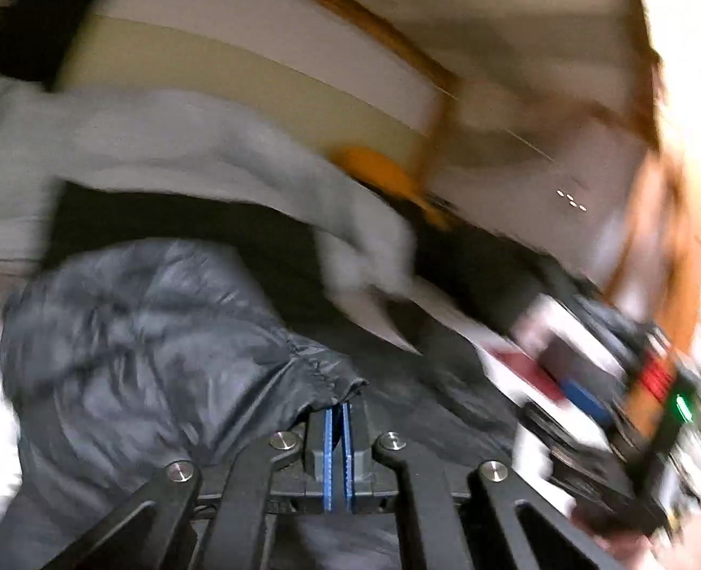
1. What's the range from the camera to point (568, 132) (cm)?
About 93 cm.
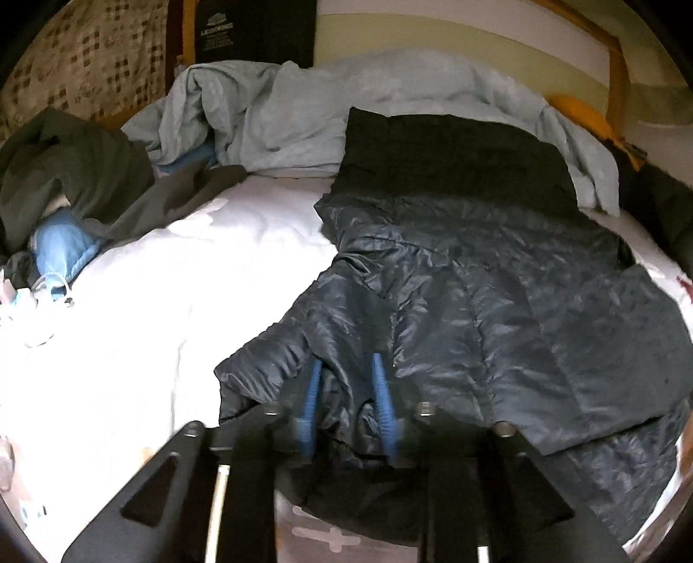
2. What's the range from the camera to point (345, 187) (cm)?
About 39 cm.
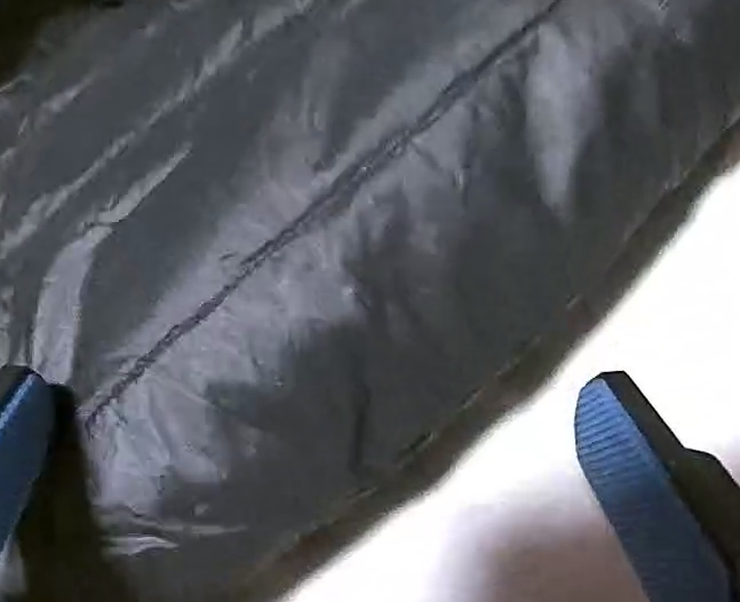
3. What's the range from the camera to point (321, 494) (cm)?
About 12 cm.
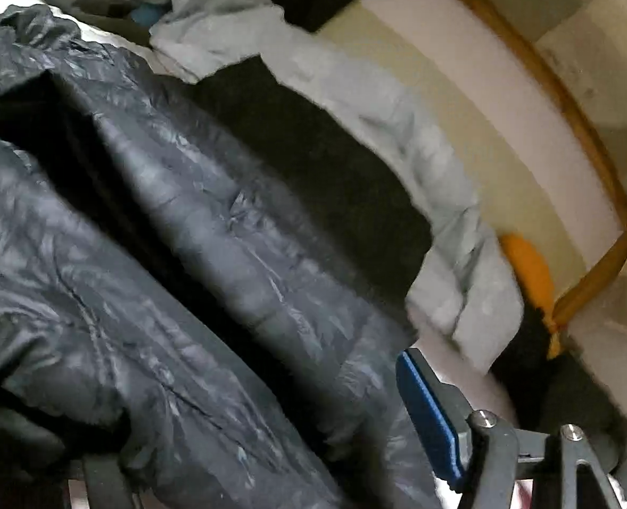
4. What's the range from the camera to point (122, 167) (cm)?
About 15 cm.
